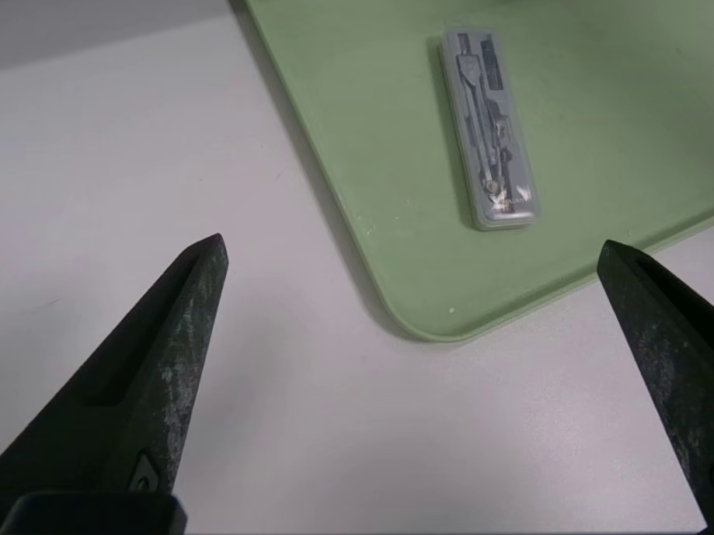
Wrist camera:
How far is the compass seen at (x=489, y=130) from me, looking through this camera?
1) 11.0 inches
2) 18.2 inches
1

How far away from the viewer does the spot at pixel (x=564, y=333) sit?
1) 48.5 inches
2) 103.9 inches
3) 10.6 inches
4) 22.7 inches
3

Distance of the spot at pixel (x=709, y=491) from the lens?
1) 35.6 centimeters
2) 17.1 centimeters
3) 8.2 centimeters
3

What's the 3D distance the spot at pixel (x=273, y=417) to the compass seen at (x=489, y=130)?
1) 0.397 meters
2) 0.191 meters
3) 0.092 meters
2

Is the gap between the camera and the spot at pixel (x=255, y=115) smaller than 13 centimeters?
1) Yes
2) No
2

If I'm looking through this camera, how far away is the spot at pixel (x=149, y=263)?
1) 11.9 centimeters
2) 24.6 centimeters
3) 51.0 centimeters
2

